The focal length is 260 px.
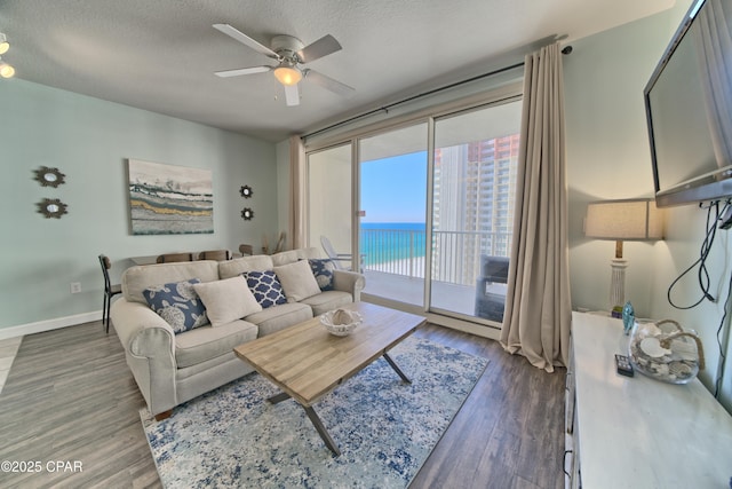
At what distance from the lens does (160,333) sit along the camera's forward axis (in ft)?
4.91

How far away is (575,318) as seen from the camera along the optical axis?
1.59 m

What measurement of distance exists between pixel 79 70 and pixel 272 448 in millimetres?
3654

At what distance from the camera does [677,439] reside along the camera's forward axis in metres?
0.73

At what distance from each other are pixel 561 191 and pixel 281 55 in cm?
245

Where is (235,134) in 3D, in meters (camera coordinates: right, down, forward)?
(-2.13, -1.79, 4.20)

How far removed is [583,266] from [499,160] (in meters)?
1.62

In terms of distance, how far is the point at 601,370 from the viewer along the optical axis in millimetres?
1076

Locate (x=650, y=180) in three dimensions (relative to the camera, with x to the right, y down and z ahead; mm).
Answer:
(2052, -463, 1864)

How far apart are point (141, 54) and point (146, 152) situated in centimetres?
154

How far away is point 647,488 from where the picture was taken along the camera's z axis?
60 cm

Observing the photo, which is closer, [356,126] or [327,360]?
[327,360]

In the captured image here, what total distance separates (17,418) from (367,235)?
415 centimetres

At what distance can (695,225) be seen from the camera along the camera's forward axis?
4.17ft

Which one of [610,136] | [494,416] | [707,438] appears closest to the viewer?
[707,438]

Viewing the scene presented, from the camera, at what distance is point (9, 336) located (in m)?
2.60

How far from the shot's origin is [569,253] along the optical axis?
222cm

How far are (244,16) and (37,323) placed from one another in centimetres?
369

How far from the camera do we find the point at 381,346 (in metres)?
1.53

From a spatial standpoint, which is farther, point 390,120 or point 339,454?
point 390,120

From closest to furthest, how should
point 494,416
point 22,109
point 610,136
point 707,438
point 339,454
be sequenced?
1. point 707,438
2. point 339,454
3. point 494,416
4. point 610,136
5. point 22,109

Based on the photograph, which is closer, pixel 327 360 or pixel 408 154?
pixel 327 360

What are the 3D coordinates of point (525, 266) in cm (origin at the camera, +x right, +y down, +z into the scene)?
(136, 18, 220)
